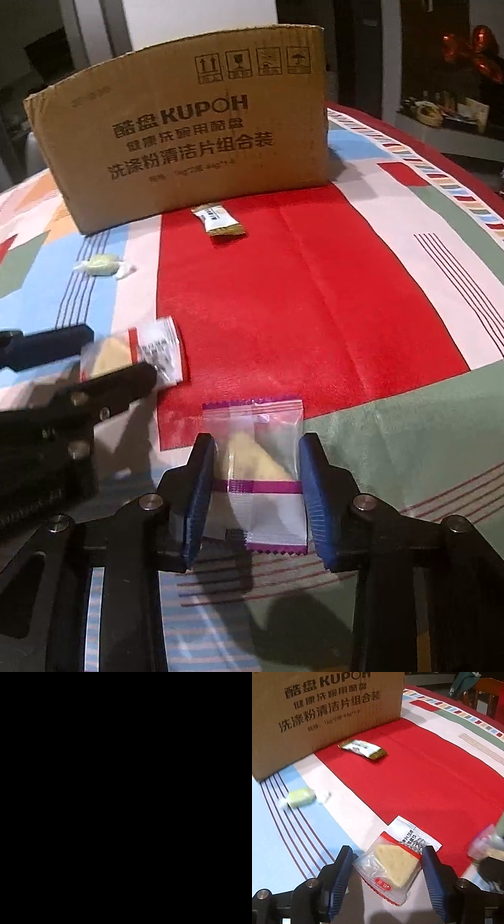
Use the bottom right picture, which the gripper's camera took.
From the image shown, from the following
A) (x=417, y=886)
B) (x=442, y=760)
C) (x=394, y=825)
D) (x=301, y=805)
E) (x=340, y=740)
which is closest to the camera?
(x=417, y=886)

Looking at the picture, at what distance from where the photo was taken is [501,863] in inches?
3.61

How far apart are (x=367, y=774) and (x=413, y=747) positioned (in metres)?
0.076

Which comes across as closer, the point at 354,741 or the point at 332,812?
the point at 332,812

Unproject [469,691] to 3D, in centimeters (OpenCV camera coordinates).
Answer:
(30.9, -37.3, 46.4)

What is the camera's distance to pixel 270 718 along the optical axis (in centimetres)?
14.0

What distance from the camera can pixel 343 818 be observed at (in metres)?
0.149

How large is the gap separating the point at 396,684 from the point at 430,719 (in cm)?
9.5

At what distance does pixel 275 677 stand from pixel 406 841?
0.616 feet

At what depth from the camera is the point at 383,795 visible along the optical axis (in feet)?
0.540

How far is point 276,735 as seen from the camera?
159 millimetres

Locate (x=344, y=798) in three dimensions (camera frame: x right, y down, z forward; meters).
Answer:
(-0.032, 0.000, 0.163)

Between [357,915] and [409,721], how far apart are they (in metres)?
0.269

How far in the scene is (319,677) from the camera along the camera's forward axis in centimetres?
14.3

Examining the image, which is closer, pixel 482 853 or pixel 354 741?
pixel 482 853

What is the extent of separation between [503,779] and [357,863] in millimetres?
198

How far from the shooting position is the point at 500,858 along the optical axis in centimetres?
11.0

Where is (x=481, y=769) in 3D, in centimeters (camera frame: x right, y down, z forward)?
(12.8, -3.7, 19.0)

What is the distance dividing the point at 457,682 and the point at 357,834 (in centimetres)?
61.0

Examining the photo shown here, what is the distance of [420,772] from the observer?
0.185m

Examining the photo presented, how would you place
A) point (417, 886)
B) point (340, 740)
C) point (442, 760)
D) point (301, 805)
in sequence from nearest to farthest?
point (417, 886) → point (301, 805) → point (442, 760) → point (340, 740)

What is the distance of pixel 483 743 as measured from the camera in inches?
9.11

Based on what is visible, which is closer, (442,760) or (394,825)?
(394,825)
